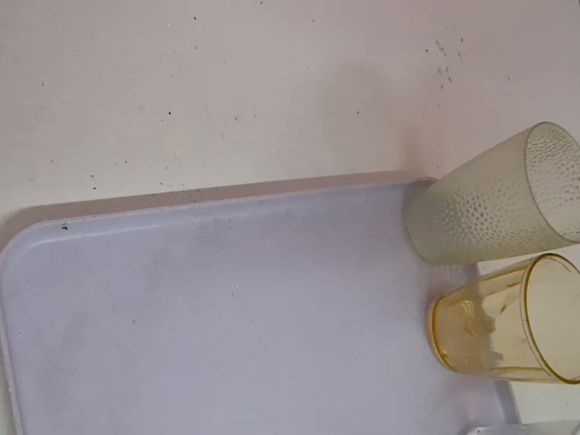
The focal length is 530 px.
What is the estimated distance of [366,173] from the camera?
448 millimetres

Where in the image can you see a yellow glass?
(514, 318)

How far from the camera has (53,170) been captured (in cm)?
29.8

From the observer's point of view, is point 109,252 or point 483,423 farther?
point 483,423

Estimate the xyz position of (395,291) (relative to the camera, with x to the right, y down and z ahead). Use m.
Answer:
(0.080, 0.056, 0.428)

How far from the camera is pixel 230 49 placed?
0.400m

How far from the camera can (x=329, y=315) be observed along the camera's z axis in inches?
15.14

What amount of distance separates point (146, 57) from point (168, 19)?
1.45 inches

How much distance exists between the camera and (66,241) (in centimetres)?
28.9

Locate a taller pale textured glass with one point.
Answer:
[499, 196]

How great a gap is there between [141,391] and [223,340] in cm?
6.1

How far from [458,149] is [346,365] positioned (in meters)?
0.242

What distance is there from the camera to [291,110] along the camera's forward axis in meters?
0.418

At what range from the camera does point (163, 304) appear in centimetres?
31.3

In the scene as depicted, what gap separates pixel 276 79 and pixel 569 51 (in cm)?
44.7

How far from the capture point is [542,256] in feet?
1.267

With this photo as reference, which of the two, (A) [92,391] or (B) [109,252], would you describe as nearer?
(A) [92,391]

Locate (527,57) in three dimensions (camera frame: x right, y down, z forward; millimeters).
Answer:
(255, -161, 641)
